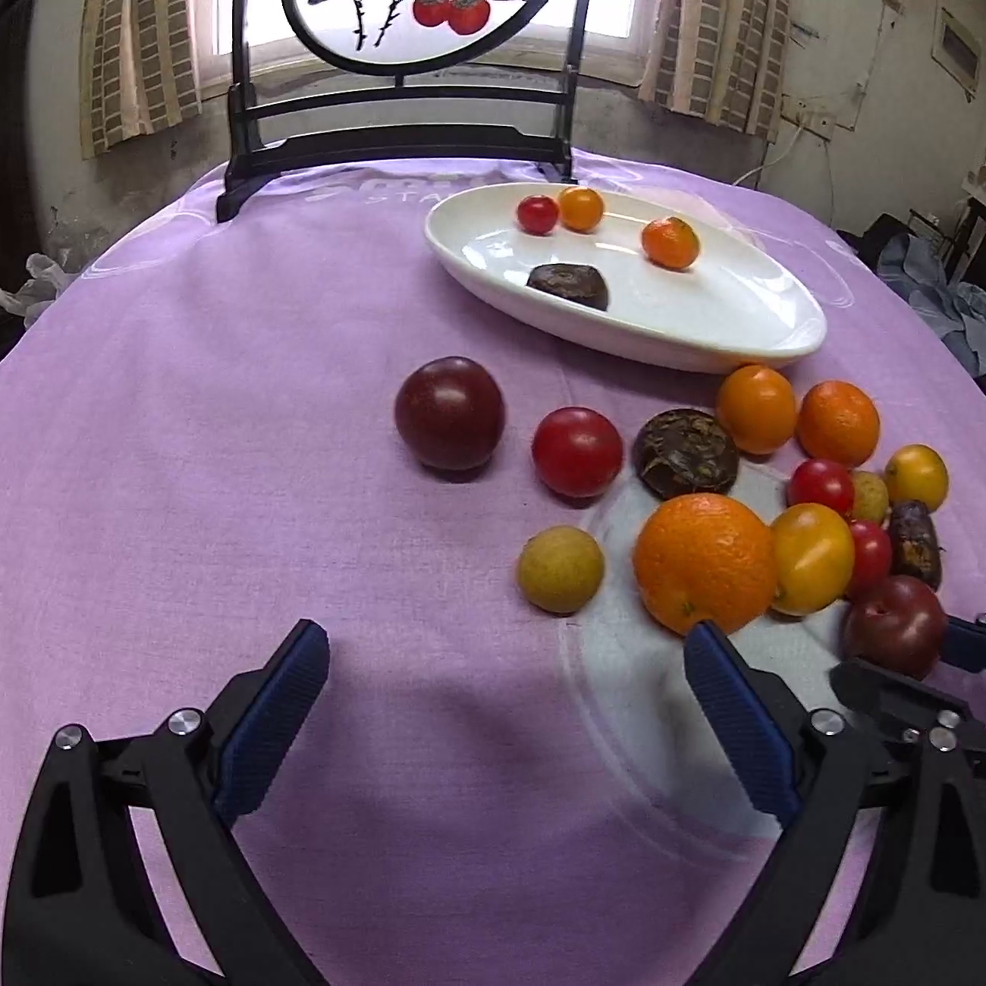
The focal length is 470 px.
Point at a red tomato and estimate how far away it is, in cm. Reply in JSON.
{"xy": [577, 452], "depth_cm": 15.1}
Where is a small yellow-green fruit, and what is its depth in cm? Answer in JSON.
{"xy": [560, 569], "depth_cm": 12.6}
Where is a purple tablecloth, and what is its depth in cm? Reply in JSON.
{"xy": [209, 456], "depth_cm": 16.1}
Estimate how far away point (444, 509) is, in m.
0.159
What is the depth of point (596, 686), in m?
0.125
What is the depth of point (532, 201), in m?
0.288
